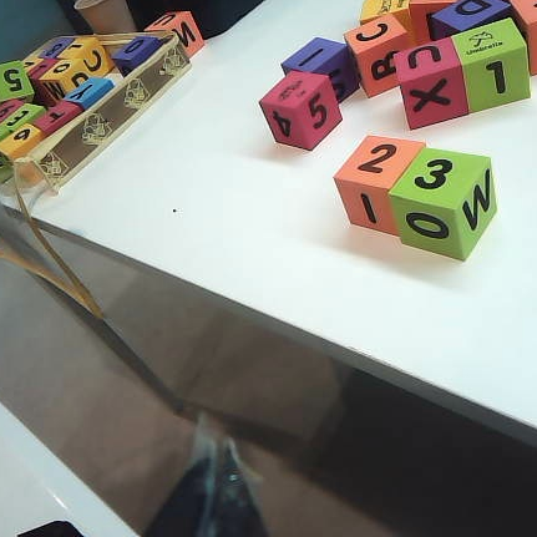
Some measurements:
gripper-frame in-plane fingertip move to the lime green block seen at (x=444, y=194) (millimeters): right 115 / down 86
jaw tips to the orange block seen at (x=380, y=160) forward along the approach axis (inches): 13
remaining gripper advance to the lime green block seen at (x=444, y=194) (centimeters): 26
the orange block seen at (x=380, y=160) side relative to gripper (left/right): right
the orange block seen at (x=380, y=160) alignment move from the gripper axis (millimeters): right 82 / down 86
